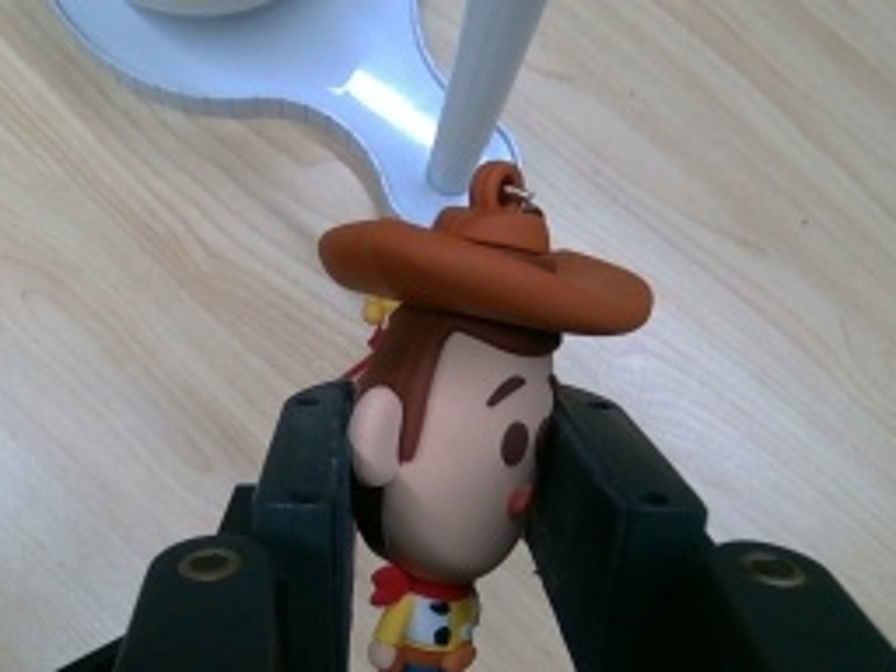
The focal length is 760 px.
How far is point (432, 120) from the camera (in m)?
0.308
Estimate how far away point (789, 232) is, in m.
0.330
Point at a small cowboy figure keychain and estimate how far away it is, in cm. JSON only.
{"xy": [449, 435], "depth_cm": 9.1}
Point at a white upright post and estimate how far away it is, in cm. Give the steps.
Position in the image: (484, 82)
Edges: (451, 83), (504, 101)
Span in the image = √((504 - 451)² + (101 - 83)²) = 56 px
Physical span ≈ 1.7 cm
Depth = focal length · physical span / span in the image = 760 · 1.7 / 56 = 23.1 cm
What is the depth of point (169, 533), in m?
0.303
